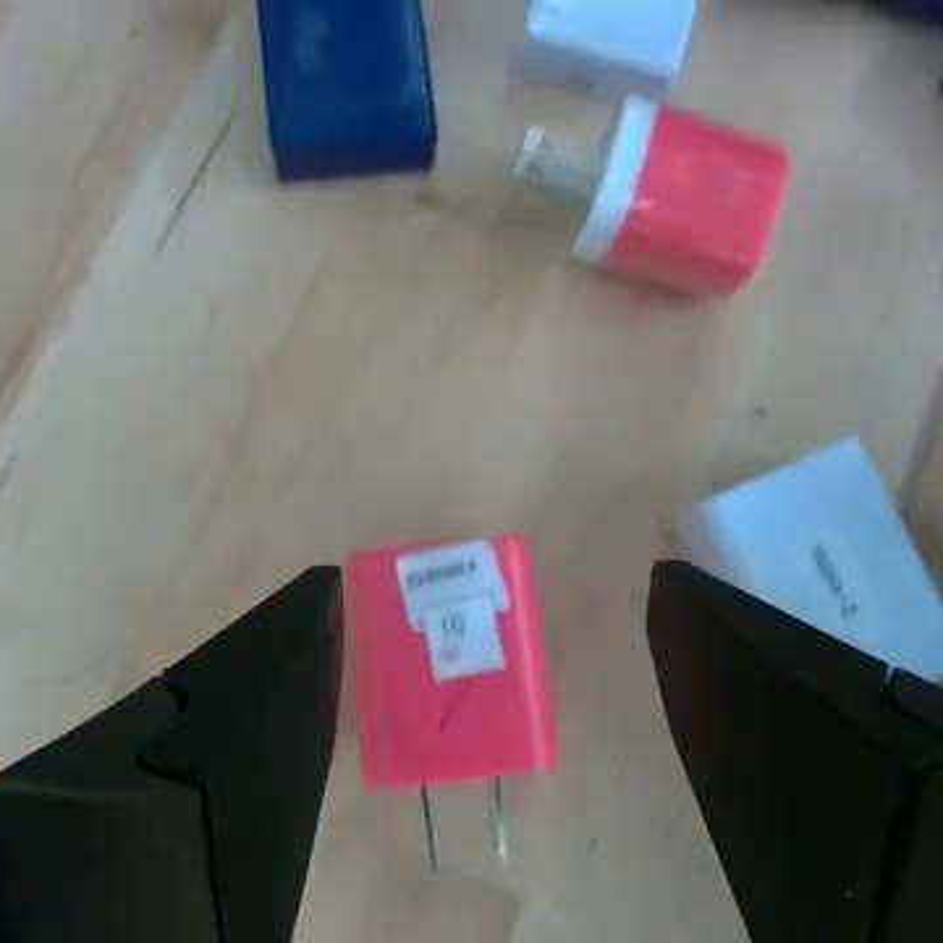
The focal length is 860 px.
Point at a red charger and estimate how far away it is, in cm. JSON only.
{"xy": [687, 184], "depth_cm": 16.1}
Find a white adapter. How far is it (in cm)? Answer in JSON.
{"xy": [606, 43], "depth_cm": 18.0}
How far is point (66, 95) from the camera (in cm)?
18.7
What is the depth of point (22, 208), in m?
0.181
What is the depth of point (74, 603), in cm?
16.7
